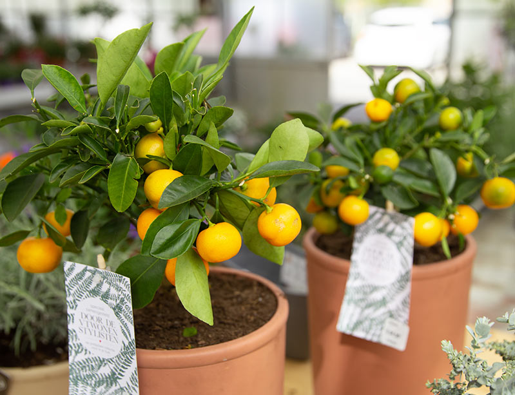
direct distance the orange fruit seen at column 218, row 242–the terracotta pot rim seen at column 417, row 269 ... 27.2cm
the green leaf seen at column 118, row 60 distance to camera ... 65.6cm
the terracotta pot rim seen at column 417, row 269 camera range ... 83.2cm
spatial distance the green leaf seen at column 118, row 60 to the fern-patterned plant tag seen at column 379, row 279 ... 37.2cm
the surface at column 142, row 153–the surface at column 284, row 227 distance ... 14.1cm
the fern-patterned plant tag seen at column 379, row 279 vs the orange fruit seen at column 218, row 242 farther ... The fern-patterned plant tag
